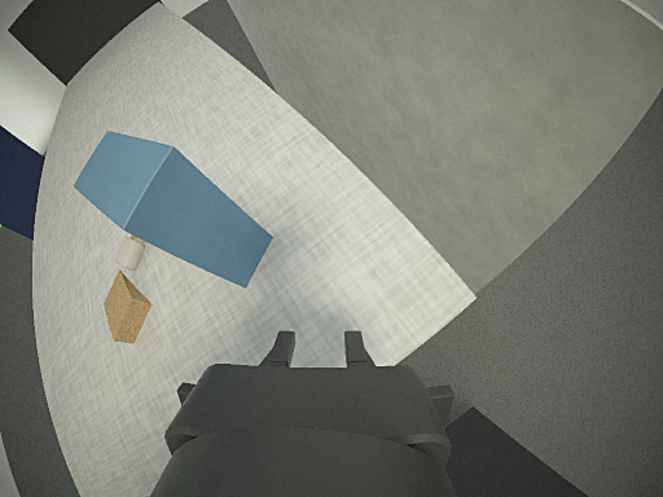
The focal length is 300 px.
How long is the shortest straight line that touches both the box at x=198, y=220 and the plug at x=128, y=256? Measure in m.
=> 0.041
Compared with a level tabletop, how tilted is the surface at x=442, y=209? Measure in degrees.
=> 90
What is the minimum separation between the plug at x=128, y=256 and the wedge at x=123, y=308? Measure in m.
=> 0.010
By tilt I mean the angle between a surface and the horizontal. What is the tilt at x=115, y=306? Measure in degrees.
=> 19
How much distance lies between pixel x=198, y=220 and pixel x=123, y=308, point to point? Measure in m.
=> 0.149
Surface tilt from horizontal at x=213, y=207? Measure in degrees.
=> 90
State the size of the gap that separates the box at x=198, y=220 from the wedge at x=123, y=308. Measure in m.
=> 0.060
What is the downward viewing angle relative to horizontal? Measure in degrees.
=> 66
